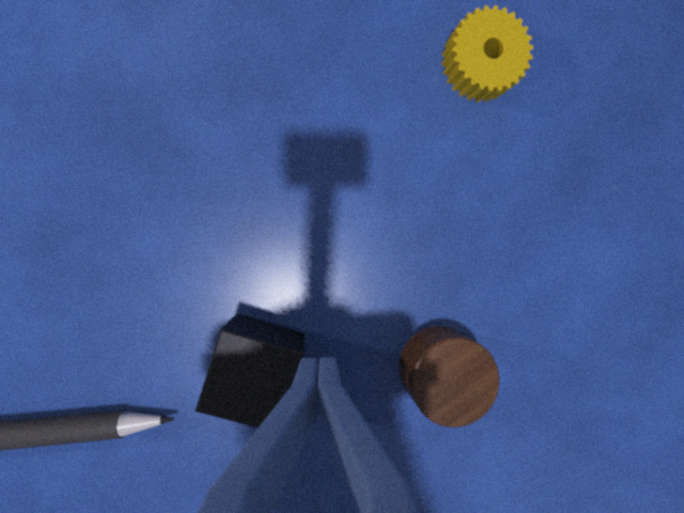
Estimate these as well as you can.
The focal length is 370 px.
Operator: For the fingertips to meet the gear at (497, 44), what sideways, vertical and forward/back shift is required?
[a] left: 9 cm, then up: 15 cm, then forward: 8 cm
[b] right: 9 cm, then up: 15 cm, then forward: 8 cm
[c] right: 9 cm, then down: 15 cm, then forward: 8 cm
[d] left: 9 cm, then down: 15 cm, then forward: 8 cm
Robot: b
Operator: From the wrist camera, does the cylinder at (449, 376) show up left or right of the gripper?
[a] left
[b] right
Robot: b
Operator: How much distance separates the camera from the cylinder at (449, 376)?
[a] 18 cm
[b] 9 cm
Robot: a
Operator: Up or down relative to the camera picture to get the arm pointing at the marker at (74, 429)?
[a] down
[b] up
Robot: a
Operator: pointing at the block at (250, 370): required horizontal and vertical move
[a] left: 3 cm, then up: 0 cm
[b] right: 3 cm, then up: 0 cm
Robot: a
Operator: Lining up with the spot at (506, 279) — what's the left/right and up/down move for the gripper?
[a] left: 11 cm, then up: 2 cm
[b] right: 11 cm, then down: 2 cm
[c] right: 11 cm, then up: 2 cm
[d] left: 11 cm, then down: 2 cm
Robot: c
Operator: How far ahead of the fingertips, along the gripper's axis, is the marker at (74, 429)? Roughly is fine.
Robot: 1 cm.
Operator: Move the jaws to point at the spot at (597, 306): how far each way?
[a] right: 16 cm, then up: 1 cm
[b] left: 16 cm, then up: 1 cm
Robot: a
